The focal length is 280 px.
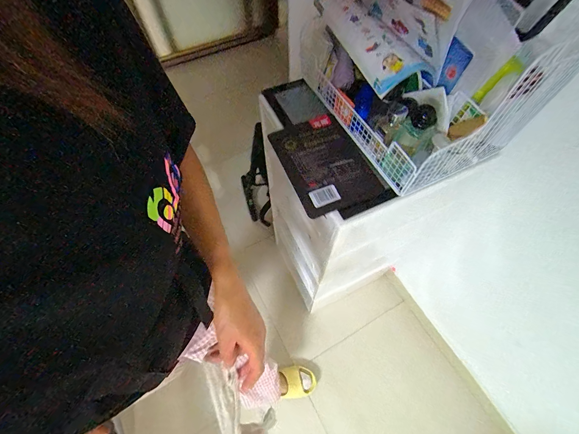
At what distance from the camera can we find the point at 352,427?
110.0 cm

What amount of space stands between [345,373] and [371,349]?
0.513 feet

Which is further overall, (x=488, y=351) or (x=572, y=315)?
(x=488, y=351)

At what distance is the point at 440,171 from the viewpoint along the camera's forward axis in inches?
19.74

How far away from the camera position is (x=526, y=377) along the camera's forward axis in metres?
1.006

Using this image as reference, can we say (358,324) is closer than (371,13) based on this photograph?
No

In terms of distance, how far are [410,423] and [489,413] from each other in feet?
1.020

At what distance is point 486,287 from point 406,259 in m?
0.298

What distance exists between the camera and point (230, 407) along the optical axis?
0.401 metres

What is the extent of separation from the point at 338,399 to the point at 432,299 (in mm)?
573

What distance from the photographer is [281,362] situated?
1.156 m

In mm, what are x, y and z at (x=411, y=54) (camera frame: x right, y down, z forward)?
(211, -281, 473)

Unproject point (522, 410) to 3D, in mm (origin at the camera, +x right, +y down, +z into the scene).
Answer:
(854, 706, 1019)

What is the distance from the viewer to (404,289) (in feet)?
4.165

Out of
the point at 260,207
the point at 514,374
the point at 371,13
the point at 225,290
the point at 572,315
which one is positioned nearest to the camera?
the point at 225,290

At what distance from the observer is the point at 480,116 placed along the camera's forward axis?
0.415 metres

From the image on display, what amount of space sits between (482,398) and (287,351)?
800 millimetres

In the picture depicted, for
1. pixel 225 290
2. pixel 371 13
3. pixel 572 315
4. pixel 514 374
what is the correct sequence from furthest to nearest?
pixel 514 374
pixel 572 315
pixel 371 13
pixel 225 290

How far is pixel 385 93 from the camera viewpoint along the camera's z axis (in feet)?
1.434

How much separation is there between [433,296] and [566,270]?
0.449 m

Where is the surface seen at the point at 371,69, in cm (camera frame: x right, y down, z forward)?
(13.3, -24.1, 45.0)

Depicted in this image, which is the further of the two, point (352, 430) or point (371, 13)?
point (352, 430)

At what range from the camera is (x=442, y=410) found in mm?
1127
